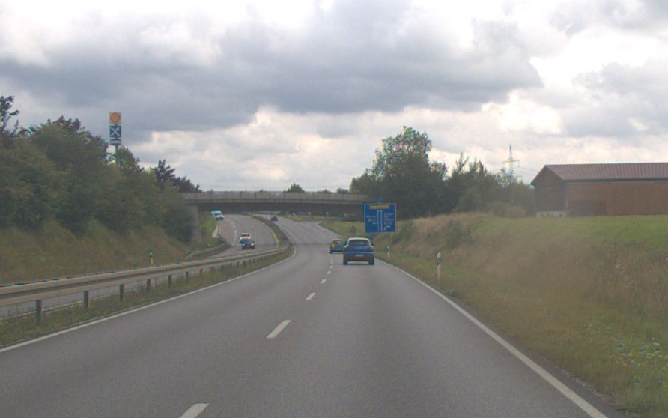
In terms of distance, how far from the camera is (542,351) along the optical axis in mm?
16691

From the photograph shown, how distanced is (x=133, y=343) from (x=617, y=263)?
17438 mm

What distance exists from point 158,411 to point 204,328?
10519 mm

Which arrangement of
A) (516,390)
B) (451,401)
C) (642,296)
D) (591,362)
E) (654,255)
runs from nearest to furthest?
(451,401) < (516,390) < (591,362) < (642,296) < (654,255)

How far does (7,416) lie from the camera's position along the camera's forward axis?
10.7m

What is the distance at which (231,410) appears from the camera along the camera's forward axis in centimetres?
1099

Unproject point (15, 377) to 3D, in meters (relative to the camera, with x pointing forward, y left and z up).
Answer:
(13.96, 3.61, -1.83)

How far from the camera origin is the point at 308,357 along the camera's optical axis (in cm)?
1582

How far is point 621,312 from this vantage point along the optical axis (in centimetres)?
2592

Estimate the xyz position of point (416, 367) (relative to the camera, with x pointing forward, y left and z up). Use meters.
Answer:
(14.44, -0.98, -1.81)

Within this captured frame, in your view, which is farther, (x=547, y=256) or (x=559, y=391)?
(x=547, y=256)

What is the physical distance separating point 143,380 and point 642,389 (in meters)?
5.38

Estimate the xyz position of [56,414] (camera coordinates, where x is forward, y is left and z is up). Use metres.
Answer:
(10.78, 2.44, -1.73)

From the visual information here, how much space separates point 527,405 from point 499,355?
484 centimetres

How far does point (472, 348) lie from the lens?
1711 centimetres

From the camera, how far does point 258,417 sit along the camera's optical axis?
1058 cm

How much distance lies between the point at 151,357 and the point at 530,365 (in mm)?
5003

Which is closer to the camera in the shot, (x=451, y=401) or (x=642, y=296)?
(x=451, y=401)

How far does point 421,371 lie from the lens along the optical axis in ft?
46.5

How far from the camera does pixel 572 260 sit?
125ft

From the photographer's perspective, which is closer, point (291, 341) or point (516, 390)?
point (516, 390)

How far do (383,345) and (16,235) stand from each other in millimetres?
65962

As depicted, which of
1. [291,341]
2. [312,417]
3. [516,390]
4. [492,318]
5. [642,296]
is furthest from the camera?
[642,296]
